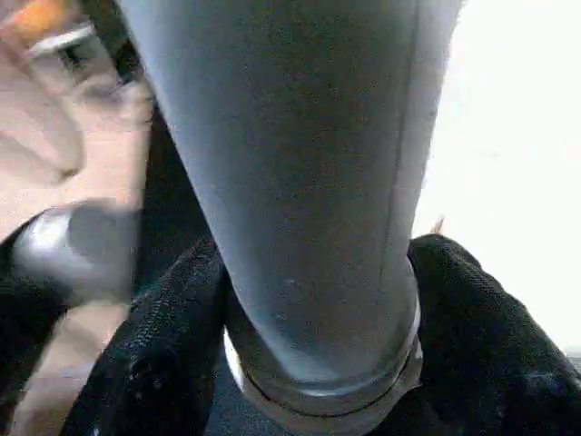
* **depth reading for the surface at (329, 413):** 0.095 m
